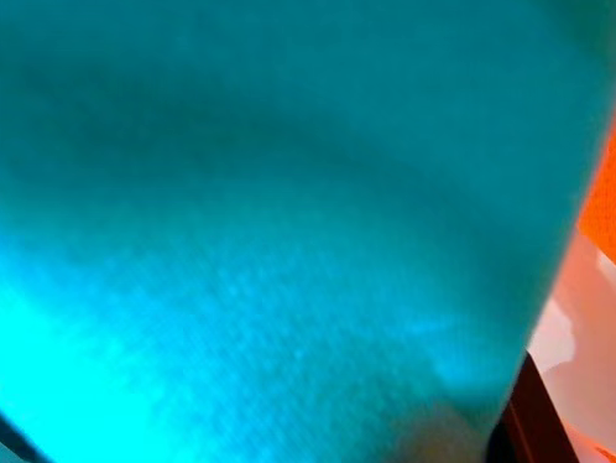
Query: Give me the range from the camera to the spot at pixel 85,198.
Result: 2.1 inches
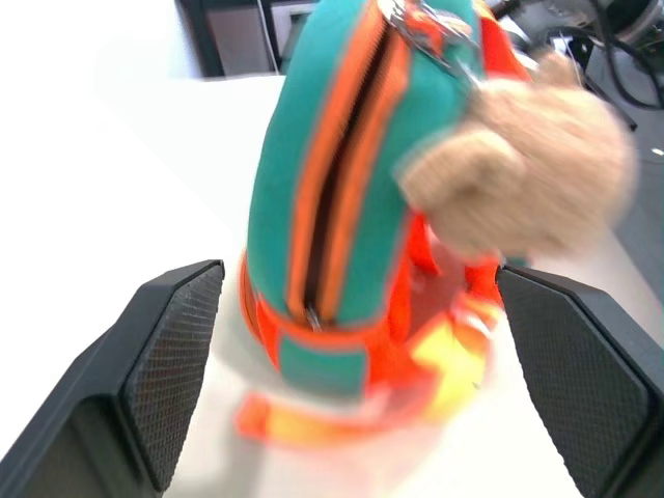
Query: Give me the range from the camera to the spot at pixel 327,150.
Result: 5.0 inches
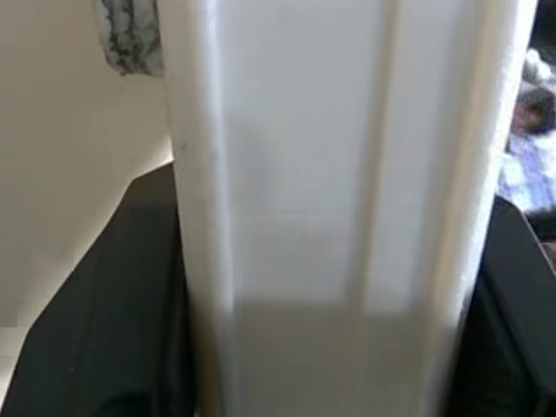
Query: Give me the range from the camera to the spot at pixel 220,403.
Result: 2.8 inches
